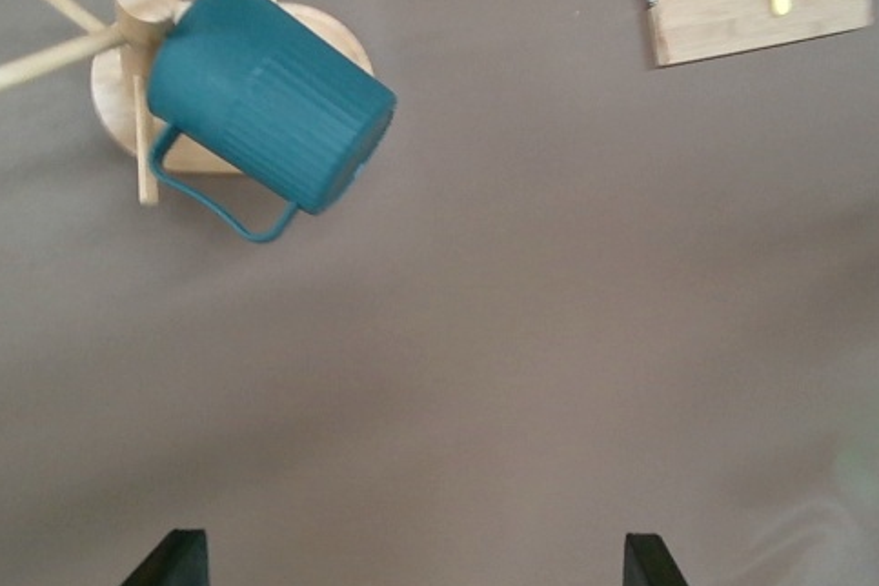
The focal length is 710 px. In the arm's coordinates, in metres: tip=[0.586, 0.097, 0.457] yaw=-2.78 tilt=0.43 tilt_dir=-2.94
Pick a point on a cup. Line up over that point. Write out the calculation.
Cup: pixel (268, 110)
Spot straight below the gripper: (218, 282)
Offset right in the picture: about 0.004 m
Offset up in the picture: about 0.116 m
Picture right, in the arm's axes = (cos(yaw), sin(yaw)) = (cos(-2.78), sin(-2.78)) = (-0.935, -0.354)
Picture up, in the arm's axes = (-sin(yaw), cos(yaw)) = (0.354, -0.935)
Move = offset right * picture right + offset up * picture up = 0.004 * (-0.935, -0.354) + 0.116 * (0.354, -0.935) = (0.037, -0.110) m
Target = tip + move = (0.586, 0.097) + (0.037, -0.110) = (0.623, -0.013) m
Distance to move = sqrt(0.037^2 + (-0.110)^2) = 0.116 m
Lined up before the move (within 0.02 m)? 0.116 >= 0.02, so no
